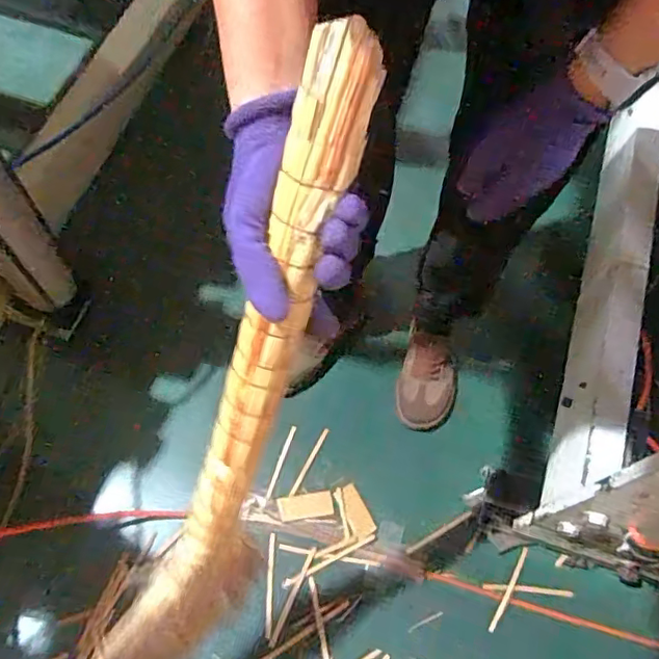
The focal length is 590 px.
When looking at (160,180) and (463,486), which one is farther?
(160,180)

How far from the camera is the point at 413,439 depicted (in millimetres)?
1030

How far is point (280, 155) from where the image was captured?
1.206ft

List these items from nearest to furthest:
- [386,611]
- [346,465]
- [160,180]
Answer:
1. [386,611]
2. [346,465]
3. [160,180]

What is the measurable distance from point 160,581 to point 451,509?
1.789 ft

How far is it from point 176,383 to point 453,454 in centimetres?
51.2

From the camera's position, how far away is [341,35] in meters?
0.31

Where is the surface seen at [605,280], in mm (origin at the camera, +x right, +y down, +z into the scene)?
(419, -72, 894)

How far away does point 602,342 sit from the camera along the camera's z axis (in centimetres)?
82.5

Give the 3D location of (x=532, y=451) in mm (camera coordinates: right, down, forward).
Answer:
(345, 210, 989)

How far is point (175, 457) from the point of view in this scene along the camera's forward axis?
1.01m

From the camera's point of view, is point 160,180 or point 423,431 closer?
point 423,431

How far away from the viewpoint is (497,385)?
3.412 ft

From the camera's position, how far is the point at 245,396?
1.451 feet

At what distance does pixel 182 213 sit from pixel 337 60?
36.93 inches

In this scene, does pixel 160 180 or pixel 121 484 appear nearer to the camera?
pixel 121 484

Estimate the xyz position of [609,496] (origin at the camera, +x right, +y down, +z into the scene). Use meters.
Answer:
(0.314, 0.188, 0.650)

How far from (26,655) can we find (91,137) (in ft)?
2.82

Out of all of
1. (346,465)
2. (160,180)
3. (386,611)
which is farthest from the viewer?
(160,180)

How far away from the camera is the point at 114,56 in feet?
3.79

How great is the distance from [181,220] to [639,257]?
82.8 centimetres

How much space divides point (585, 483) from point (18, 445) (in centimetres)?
86.8

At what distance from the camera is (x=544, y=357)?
3.401 feet
